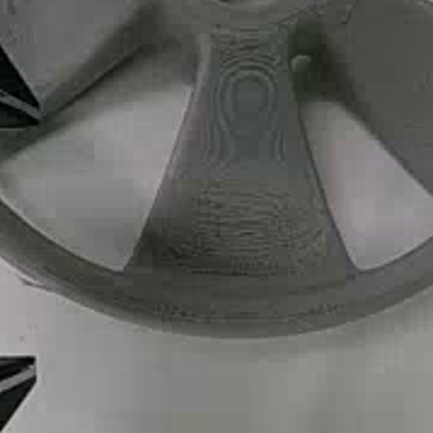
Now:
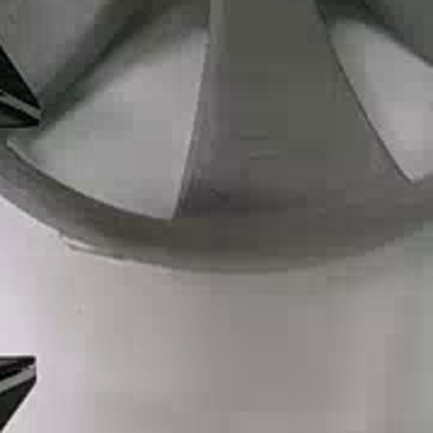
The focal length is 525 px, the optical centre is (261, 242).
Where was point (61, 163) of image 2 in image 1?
[25, 191]
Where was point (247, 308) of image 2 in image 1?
[185, 361]
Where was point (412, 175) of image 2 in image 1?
[360, 265]
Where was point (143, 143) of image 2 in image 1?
[111, 185]
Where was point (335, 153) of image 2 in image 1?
[291, 231]
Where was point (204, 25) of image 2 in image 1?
[189, 79]
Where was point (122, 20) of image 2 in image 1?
[108, 63]
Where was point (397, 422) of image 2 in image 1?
out of view
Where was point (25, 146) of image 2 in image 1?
out of view
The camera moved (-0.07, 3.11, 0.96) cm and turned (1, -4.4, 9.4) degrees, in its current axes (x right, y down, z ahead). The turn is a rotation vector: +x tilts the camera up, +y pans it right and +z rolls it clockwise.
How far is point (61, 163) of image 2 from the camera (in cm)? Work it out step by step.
Match in image 1: (25, 191)
Lens distortion: small
With the camera's turn undone = (25, 191) rotated by (-1, 4.4, -9.4) degrees = (68, 236)
Parallax in y = 236 - 163 = 73 px
Pixels from centre = 236 - 242 = -6 px
Depth = (focal length * move down - pixels from centre * move ahead) / parallax = (525 * 3.11 - (-6) * 0.96) / 73 = (1632.75 - (-5.76)) / 73 = 1638.51 / 73 = 22.4 cm
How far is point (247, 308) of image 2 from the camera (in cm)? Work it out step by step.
Match in image 1: (185, 361)
Lens distortion: small
With the camera's turn undone = (185, 361) rotated by (-1, 4.4, -9.4) degrees = (246, 377)
Parallax in y = 377 - 308 = 69 px
Pixels from centre = 377 - 242 = 135 px
Depth = (focal length * move down - pixels from centre * move ahead) / parallax = (525 * 3.11 - 135 * 0.96) / 69 = (1632.75 - 129.6) / 69 = 1503.15 / 69 = 21.8 cm
